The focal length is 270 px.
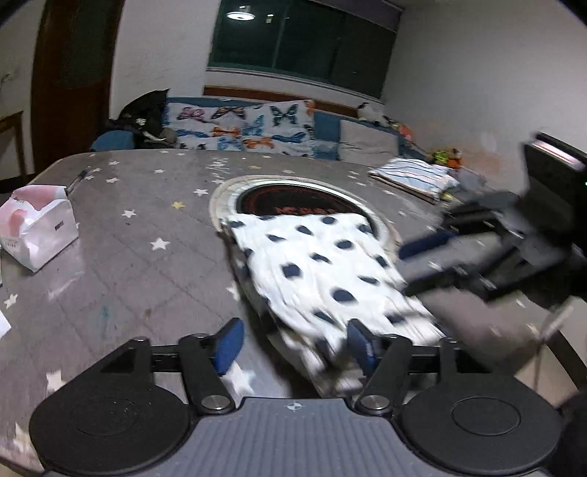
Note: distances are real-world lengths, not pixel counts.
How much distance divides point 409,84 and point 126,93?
9.849 ft

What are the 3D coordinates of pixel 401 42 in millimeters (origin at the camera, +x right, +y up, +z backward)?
(1345, 2764, -2515)

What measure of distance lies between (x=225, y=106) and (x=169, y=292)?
2032mm

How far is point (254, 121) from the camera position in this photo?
6.306ft

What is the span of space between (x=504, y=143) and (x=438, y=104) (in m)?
0.925

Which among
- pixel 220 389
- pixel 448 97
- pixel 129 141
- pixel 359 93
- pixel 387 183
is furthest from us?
pixel 359 93

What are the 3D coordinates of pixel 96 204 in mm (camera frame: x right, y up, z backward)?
(-329, 88, -357)

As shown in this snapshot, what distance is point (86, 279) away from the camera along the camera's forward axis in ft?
0.768

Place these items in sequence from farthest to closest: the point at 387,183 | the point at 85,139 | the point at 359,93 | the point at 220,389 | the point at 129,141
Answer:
the point at 359,93 > the point at 85,139 > the point at 129,141 > the point at 387,183 > the point at 220,389

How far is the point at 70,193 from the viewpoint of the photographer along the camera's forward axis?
372mm

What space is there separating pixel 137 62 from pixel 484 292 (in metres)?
2.573

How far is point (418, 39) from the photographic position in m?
2.245

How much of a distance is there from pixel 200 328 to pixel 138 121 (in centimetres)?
178.9

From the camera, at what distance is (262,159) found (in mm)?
668

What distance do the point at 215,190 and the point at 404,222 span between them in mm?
368

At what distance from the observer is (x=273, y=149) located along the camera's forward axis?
2.026 metres

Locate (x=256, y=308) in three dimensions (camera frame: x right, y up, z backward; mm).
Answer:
(-37, -47, -246)

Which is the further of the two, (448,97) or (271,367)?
(448,97)

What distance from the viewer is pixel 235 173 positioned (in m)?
0.548

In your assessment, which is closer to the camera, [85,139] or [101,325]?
[101,325]

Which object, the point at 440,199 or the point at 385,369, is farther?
the point at 440,199

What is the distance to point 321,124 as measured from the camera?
2.202 meters

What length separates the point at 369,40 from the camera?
8.417ft
